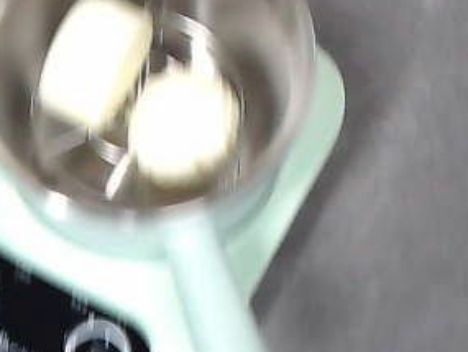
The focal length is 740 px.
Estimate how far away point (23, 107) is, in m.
0.349
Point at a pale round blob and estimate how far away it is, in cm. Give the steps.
Location: (188, 114)
Endpoints: (183, 69), (183, 185)
Size in pixels = 185 - 69 = 116 px
Physical size ≈ 5.4 cm
Distance = focal length * physical size / size in pixels = 740 * 5.4 / 116 = 34.4 cm
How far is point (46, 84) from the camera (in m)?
0.347
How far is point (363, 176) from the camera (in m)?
0.454
